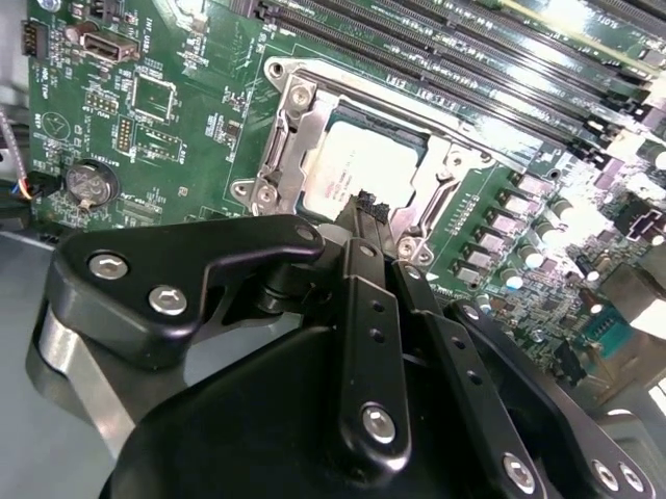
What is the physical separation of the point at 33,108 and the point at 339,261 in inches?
6.23

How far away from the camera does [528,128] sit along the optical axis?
0.165m

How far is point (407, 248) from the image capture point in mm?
197

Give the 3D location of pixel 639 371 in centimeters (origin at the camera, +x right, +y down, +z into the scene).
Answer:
(15.1, 6.1, 19.9)

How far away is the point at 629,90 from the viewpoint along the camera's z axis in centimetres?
15.4

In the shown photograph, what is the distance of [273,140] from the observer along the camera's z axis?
0.171 meters

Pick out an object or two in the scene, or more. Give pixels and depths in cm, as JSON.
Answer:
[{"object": "green motherboard", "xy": [157, 125], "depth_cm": 17.7}, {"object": "coin cell battery", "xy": [87, 182], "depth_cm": 18.7}]

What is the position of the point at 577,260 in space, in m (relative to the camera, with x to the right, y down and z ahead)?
(0.120, 0.006, 0.199)

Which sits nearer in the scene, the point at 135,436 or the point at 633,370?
the point at 135,436

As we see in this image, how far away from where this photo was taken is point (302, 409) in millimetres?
68

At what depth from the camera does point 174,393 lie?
6.9 cm

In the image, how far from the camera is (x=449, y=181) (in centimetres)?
17.9

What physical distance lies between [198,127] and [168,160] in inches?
0.89

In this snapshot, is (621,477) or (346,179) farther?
(346,179)

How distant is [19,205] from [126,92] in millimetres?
91

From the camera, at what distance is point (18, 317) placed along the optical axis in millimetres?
171

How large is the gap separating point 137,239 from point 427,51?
0.126 m

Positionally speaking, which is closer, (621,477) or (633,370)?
(621,477)
